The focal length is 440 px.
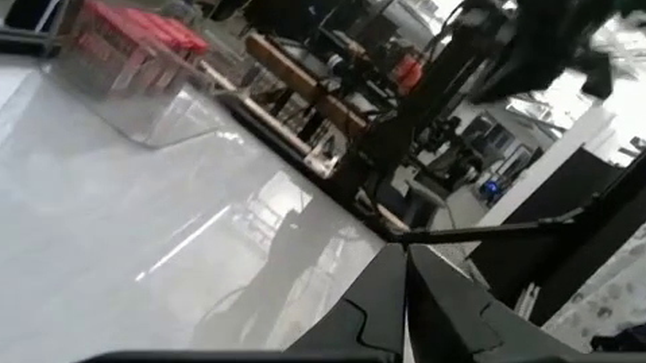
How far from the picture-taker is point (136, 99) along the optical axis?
56.4 cm

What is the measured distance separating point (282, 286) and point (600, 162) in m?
4.085

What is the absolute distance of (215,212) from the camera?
1.557 feet

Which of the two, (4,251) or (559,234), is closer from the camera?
(4,251)

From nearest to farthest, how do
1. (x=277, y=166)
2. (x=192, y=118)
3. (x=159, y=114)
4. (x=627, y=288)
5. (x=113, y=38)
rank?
(x=113, y=38)
(x=159, y=114)
(x=192, y=118)
(x=277, y=166)
(x=627, y=288)

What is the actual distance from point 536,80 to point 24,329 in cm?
43.9

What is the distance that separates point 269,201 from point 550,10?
0.386m

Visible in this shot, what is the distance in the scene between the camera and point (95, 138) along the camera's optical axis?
44.2 centimetres

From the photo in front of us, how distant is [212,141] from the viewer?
2.026ft

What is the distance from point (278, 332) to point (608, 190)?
589 mm

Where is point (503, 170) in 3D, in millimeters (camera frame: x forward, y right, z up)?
(4384, 1886, 112)

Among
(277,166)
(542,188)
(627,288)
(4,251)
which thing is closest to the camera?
(4,251)

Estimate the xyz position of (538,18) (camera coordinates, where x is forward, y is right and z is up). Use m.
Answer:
(0.399, 0.206, 0.156)

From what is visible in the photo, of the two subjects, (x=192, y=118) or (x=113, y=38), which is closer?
(x=113, y=38)

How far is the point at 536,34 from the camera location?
0.398 meters

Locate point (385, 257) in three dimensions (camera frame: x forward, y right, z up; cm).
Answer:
(9.5, 1.4, -1.7)

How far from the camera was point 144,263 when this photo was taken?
349 millimetres

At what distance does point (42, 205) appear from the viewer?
33.2cm

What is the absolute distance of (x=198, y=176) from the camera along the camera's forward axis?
1.682 ft

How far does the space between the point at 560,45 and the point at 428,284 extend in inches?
15.48

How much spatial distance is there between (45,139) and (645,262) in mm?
3231

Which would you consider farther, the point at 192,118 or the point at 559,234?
the point at 559,234

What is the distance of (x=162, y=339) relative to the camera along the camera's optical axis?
0.302m
